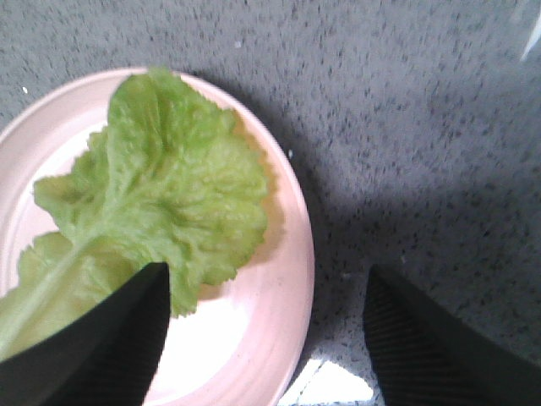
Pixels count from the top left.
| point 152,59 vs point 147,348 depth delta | 14.1 centimeters |
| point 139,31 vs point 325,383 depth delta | 5.6 centimeters |
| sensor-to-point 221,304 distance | 20.3 centimeters |
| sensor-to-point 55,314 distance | 19.7 centimeters |
